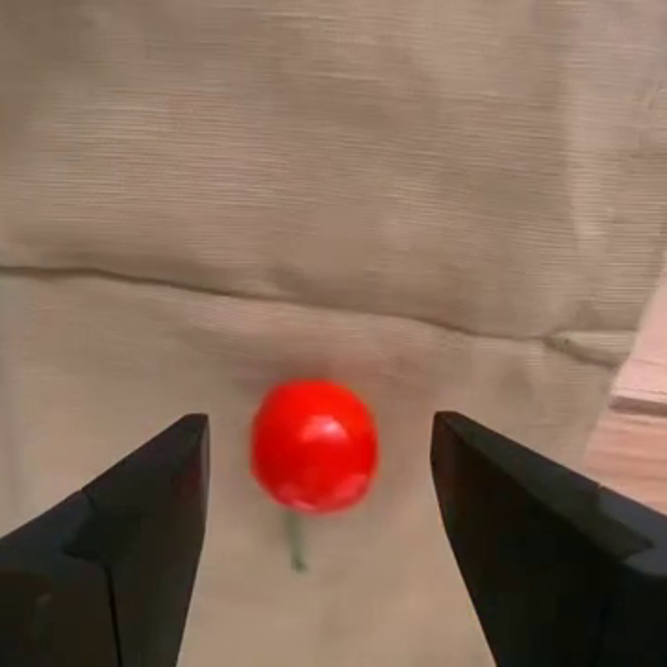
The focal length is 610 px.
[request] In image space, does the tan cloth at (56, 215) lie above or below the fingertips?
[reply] Above
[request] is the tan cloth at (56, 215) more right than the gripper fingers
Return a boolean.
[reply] False
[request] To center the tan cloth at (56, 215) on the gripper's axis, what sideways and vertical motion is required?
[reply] Left 0.049 m, up 0.037 m
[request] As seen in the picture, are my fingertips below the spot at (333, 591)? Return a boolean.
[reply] False
